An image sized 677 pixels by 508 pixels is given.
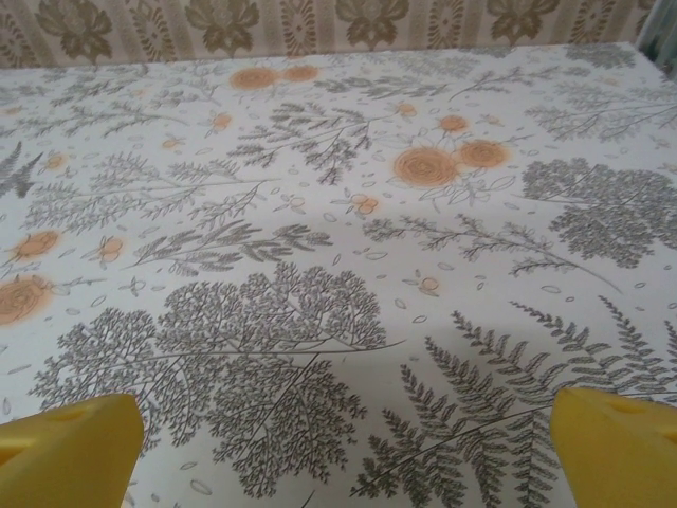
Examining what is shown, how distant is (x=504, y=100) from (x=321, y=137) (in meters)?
0.15

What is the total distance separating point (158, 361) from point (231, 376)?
0.115 feet

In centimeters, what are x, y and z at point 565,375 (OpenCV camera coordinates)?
(9.5, 5.1, 17.3)

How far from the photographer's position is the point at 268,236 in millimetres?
231

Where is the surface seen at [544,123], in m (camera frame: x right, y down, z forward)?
(0.146, -0.094, 0.295)

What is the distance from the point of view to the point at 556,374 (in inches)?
6.83

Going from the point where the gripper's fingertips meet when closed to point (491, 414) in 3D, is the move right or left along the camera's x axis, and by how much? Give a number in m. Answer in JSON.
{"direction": "right", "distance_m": 0.059}

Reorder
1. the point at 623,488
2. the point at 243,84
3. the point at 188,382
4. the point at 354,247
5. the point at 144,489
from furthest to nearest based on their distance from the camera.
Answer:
the point at 243,84 → the point at 354,247 → the point at 188,382 → the point at 144,489 → the point at 623,488

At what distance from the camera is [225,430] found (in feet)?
0.54

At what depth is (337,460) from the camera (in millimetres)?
155

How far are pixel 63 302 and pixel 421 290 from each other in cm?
18.0

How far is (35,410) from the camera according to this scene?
0.561ft

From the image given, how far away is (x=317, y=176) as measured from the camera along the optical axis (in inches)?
10.40

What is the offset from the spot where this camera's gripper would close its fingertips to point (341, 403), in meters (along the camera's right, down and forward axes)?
(-0.001, 0.026, 0.076)

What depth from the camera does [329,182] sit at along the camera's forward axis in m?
0.26

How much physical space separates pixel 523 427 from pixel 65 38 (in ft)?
1.65

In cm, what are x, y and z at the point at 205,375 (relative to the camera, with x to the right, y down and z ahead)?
(-5.9, 5.3, 17.9)

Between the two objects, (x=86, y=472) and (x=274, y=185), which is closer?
(x=86, y=472)

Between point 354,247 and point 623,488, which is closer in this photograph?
point 623,488

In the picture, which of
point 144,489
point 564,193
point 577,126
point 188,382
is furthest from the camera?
point 577,126

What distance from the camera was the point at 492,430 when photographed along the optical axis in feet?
0.52

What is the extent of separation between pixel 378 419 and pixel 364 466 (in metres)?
0.02

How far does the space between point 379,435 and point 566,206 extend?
0.17 meters

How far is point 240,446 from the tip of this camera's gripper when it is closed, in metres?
0.09

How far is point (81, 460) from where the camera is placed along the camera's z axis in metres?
0.07

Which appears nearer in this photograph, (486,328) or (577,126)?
(486,328)

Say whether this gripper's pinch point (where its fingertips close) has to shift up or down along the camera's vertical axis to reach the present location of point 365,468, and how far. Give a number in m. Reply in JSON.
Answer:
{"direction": "down", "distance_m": 0.044}
